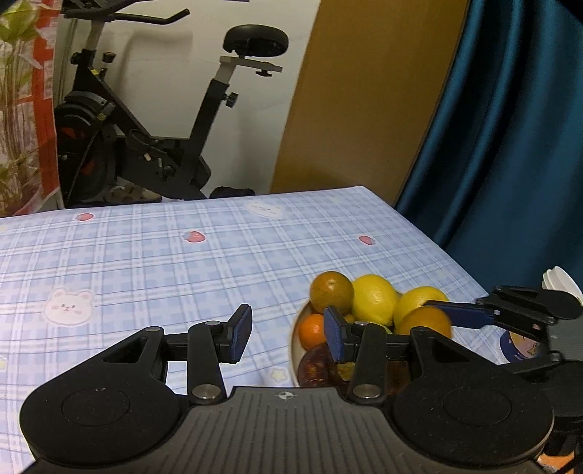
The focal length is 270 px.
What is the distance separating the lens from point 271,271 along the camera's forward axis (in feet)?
0.95

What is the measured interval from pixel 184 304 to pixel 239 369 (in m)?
0.08

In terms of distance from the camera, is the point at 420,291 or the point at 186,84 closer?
the point at 420,291

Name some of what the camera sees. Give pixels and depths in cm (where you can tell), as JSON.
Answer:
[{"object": "white lid", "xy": [559, 284]}, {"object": "dark purple-brown fruit", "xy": [315, 366]}, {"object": "dull brownish-green orange", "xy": [331, 294], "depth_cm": 23.8}, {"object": "small bright orange mandarin", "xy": [312, 330], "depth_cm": 21.6}]

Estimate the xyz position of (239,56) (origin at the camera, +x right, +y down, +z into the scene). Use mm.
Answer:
(-151, -588, 702)

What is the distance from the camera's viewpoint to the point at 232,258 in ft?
0.97

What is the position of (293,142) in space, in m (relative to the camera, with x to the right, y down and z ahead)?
(0.013, -0.222, 0.569)

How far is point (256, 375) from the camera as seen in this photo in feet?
0.62

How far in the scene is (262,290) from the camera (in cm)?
26.7

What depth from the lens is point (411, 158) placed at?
0.58 metres

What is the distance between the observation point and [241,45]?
2.070 feet

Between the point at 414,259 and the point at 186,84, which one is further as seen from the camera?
the point at 186,84

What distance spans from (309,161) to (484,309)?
0.50 meters

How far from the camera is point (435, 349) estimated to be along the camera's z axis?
7.5 centimetres

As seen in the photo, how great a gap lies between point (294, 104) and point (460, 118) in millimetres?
391

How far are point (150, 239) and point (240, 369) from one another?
18.4cm

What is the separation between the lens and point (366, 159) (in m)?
0.59

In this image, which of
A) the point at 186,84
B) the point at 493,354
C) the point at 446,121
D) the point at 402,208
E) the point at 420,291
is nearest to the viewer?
the point at 420,291
